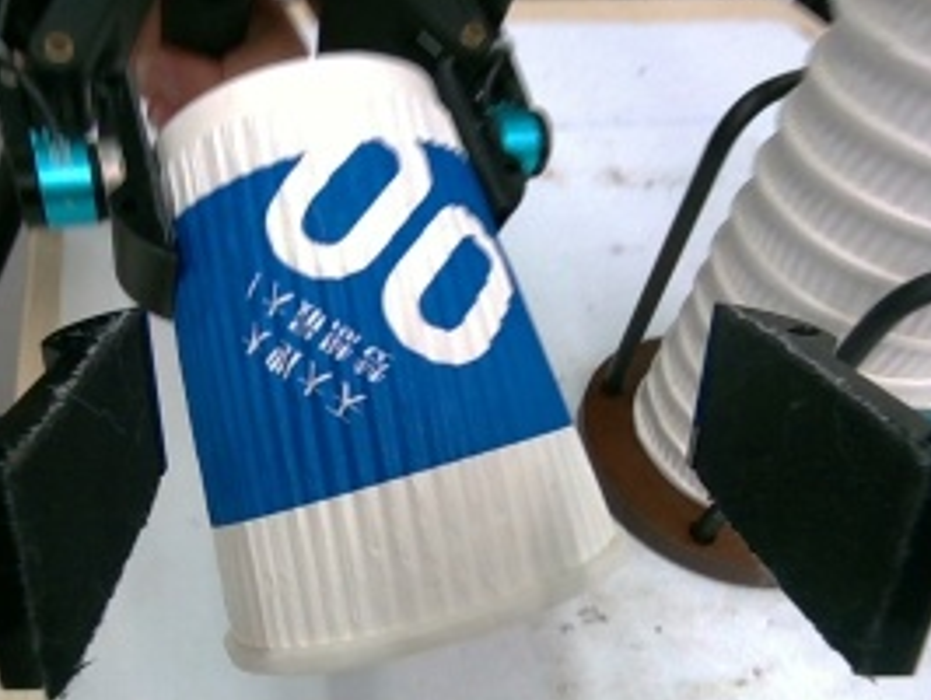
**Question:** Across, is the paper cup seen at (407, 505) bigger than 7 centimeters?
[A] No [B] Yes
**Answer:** [A] No

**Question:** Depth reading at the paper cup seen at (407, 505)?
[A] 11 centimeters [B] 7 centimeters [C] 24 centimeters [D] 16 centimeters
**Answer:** [A] 11 centimeters

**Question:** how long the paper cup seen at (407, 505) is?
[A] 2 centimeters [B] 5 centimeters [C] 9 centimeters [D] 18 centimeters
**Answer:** [C] 9 centimeters

